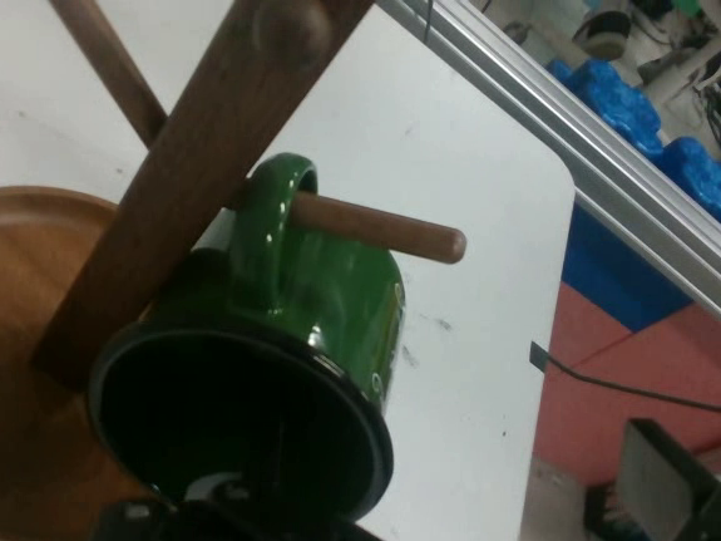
Question: Estimate how far from the lens the peg is. Reply in plain English.
Answer: 19.8 centimetres.

Question: Can you tell how far the green handle is from the camera? Reply in plain English.
Answer: 19.7 centimetres, roughly.

Question: Give me a length estimate for the peg. Reply in plain English.
Answer: Maybe 4.7 centimetres.

